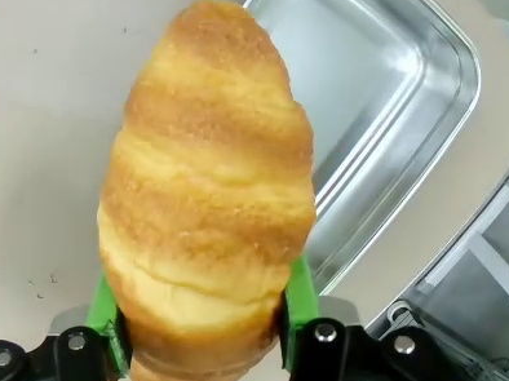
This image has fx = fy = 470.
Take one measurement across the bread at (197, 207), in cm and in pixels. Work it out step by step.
Real size ≈ 5.5 cm
Edge pixels: (98, 207), (315, 207)
Apparent size = 315 − 98 = 217 px
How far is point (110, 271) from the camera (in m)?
0.12
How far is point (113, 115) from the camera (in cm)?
26.3
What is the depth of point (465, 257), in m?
1.42
